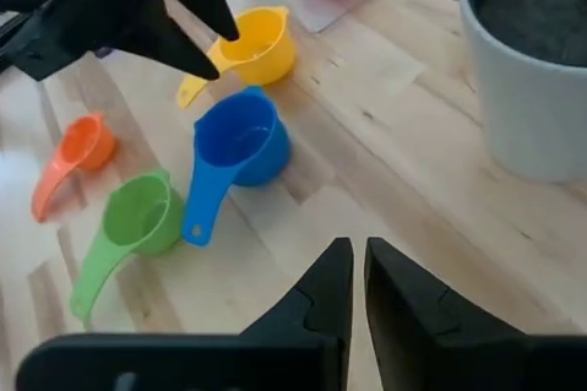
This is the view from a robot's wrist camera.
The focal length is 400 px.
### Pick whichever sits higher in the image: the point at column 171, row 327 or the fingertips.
The fingertips.

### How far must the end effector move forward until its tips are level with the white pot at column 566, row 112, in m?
0.109 m.

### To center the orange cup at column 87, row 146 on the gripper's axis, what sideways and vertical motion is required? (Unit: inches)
Left: 10.6 in, down: 2.2 in.

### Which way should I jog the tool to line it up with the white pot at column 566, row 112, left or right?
Right.

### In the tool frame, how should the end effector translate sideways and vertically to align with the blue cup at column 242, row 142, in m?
Left: 0.091 m, down: 0.043 m.

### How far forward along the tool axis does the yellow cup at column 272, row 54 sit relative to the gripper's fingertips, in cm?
31.9 cm.

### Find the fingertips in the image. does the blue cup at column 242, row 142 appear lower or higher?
Higher.

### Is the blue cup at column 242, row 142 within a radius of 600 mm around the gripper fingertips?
Yes.

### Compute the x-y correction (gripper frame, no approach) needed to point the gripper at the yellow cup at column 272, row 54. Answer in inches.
Left: 2.4 in, up: 1.6 in.

